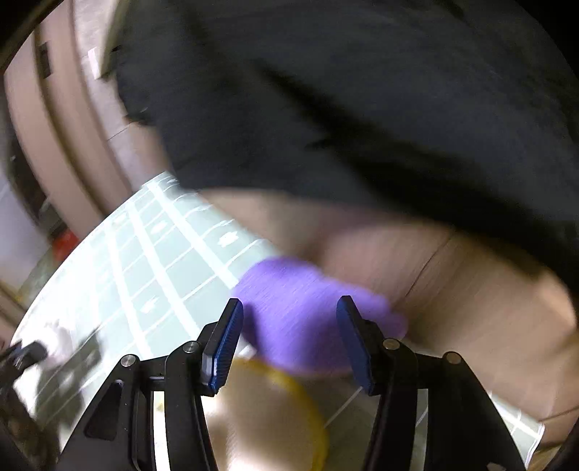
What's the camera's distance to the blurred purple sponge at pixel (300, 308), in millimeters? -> The camera is 123 millimeters from the blurred purple sponge at pixel (300, 308).
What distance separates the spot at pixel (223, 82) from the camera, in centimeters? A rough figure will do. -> I'd say 6 centimeters.
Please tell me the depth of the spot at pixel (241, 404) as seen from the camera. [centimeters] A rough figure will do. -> Close to 10 centimeters.
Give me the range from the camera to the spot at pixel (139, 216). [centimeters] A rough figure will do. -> The camera is 27 centimeters from the spot at pixel (139, 216).
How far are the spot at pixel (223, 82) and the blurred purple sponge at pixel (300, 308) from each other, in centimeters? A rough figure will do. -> I get 12 centimeters.
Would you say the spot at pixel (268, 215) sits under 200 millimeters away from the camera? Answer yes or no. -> yes
